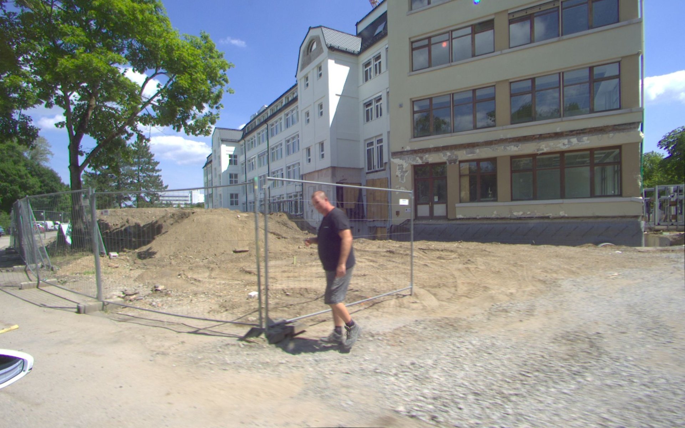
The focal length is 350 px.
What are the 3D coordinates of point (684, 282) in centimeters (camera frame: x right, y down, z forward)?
(751, 131, 770)

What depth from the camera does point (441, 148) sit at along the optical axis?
72.7 ft

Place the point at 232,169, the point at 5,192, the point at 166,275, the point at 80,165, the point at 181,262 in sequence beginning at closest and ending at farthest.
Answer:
the point at 166,275
the point at 181,262
the point at 80,165
the point at 5,192
the point at 232,169

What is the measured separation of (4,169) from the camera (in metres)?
46.2

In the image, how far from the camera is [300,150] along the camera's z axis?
40.2 m

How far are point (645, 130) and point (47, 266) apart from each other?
83.7 feet

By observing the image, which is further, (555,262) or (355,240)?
(555,262)

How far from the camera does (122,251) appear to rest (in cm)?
1416

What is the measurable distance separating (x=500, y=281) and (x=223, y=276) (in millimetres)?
6770

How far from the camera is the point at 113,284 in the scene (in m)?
8.06

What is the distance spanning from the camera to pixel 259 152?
208ft

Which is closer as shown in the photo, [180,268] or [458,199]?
[180,268]

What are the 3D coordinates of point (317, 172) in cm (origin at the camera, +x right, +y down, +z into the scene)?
(-268, -488, 3730)

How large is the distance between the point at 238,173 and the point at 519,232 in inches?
2510

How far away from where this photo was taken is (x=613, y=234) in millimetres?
17791

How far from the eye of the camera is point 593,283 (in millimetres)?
7769

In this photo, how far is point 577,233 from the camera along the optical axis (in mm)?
18568

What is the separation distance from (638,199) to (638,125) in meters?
3.54

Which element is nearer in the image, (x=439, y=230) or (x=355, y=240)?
(x=355, y=240)

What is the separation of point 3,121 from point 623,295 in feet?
66.1

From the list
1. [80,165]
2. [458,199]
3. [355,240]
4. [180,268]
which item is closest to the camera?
[355,240]

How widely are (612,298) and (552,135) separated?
15562 millimetres

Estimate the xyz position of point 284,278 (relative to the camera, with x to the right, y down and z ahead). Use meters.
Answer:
(-1.43, 1.37, 8.56)
